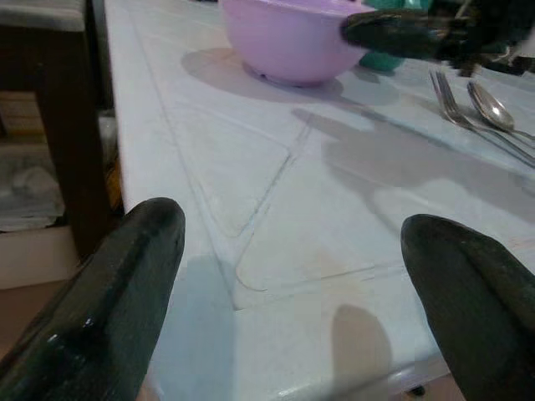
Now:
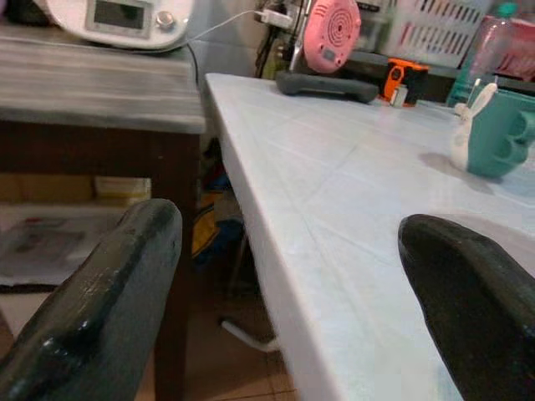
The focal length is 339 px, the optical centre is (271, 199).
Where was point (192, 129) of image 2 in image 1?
[67, 24]
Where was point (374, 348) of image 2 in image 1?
[211, 179]
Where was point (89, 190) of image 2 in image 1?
out of view
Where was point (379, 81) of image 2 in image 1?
out of view
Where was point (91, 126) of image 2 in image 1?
out of view
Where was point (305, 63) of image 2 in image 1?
out of view
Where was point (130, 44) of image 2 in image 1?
out of view
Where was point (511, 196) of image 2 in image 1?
[396, 79]
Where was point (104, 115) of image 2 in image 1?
out of view
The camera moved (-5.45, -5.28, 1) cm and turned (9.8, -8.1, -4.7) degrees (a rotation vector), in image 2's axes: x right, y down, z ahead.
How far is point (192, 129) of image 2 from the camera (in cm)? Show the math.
Same point in image 1: (67, 24)
Lens distortion: small
Corrected for the turn = (67, 24) rotated by (-9.8, 8.1, 4.7) degrees = (149, 89)
Parallax in x = 149 - 192 = -43 px
Pixels from centre = 149 - 271 = -122 px
Depth = (focal length * move right - pixels from centre * move ahead) / parallax = (339 * (-5.45) - (-122) * 1) / (-43) = (-1847.55 - (-122)) / (-43) = -1725.55 / (-43) = 40.1 cm
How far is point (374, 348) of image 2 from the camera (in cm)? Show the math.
Same point in image 1: (211, 179)
Lens distortion: small
Corrected for the turn = (211, 179) rotated by (-9.8, 8.1, 4.7) degrees = (259, 234)
Parallax in x = 259 - 374 = -115 px
Pixels from centre = 259 - 271 = -12 px
Depth = (focal length * move right - pixels from centre * move ahead) / parallax = (339 * (-5.45) - (-12) * 1) / (-115) = (-1847.55 - (-12)) / (-115) = -1835.55 / (-115) = 16.0 cm
